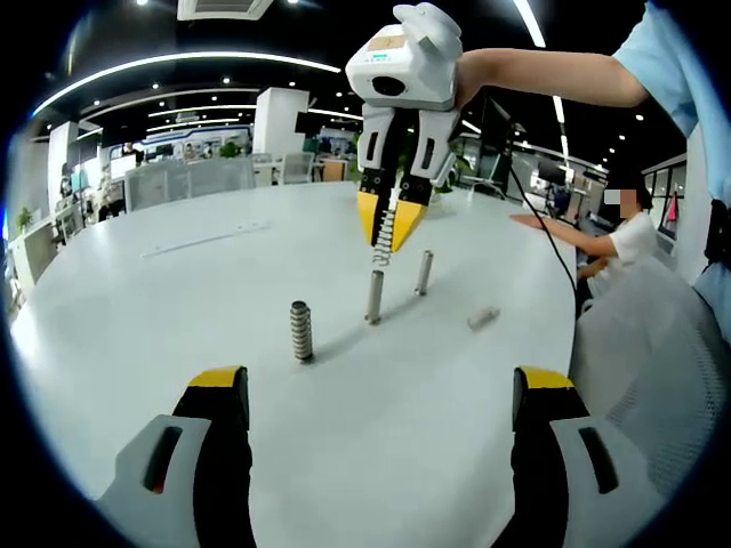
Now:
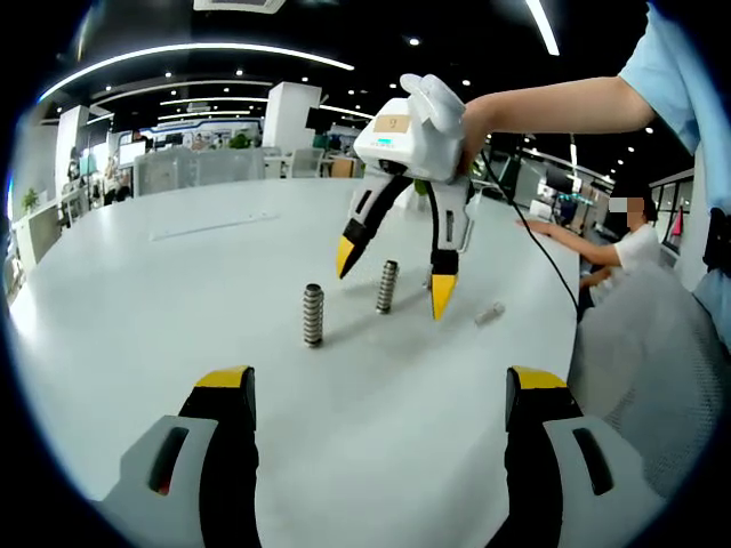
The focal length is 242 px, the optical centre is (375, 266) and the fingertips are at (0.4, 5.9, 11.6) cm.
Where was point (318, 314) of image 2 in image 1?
[306, 330]
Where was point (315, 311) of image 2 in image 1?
[303, 328]
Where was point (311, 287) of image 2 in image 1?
[297, 304]
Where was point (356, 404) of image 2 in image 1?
[350, 419]
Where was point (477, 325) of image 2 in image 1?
[472, 331]
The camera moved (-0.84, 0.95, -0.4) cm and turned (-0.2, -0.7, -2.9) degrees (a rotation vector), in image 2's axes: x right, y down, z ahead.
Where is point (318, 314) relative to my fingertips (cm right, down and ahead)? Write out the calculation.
Same point in image 1: (306, 330)
Lens distortion: too large to triangulate
Estimated depth ≈ 17.9 cm
Right of the camera ≈ -4.4 cm
Down from the camera ≈ 3.7 cm
From the fingertips = (right, down, depth) − fingertips = (-4.4, 3.7, 17.9) − (0.4, 5.9, 11.6) = (-4.8, -2.2, 6.3) cm
Between the fingers? no
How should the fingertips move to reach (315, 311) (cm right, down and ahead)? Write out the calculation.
Same point in image 1: (303, 328)
Lens distortion: too large to triangulate
Estimated depth ≈ 17.6 cm
Right of the camera = (x − centre x) × depth / focal length = (315 − 375) × 17.6 / 242 = -4.4 cm
Down from the camera = (y − centre y) × depth / focal length = (311 − 266) × 17.6 / 242 = 3.3 cm
From the fingertips = (right, down, depth) − fingertips = (-4.4, 3.3, 17.6) − (0.4, 5.9, 11.6) = (-4.8, -2.6, 6.0) cm
Between the fingers? no
